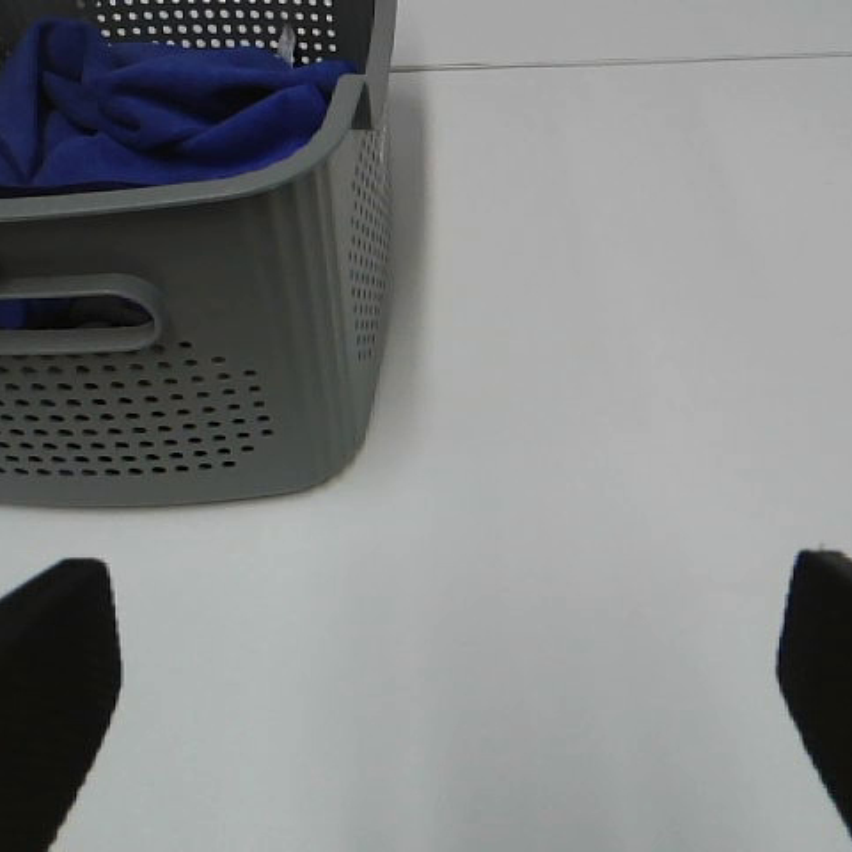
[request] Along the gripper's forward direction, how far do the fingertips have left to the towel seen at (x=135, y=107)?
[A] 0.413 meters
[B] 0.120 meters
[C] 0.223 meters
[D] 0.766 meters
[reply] [A] 0.413 meters
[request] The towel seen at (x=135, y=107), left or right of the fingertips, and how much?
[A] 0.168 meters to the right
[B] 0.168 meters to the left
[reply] [B] 0.168 meters to the left
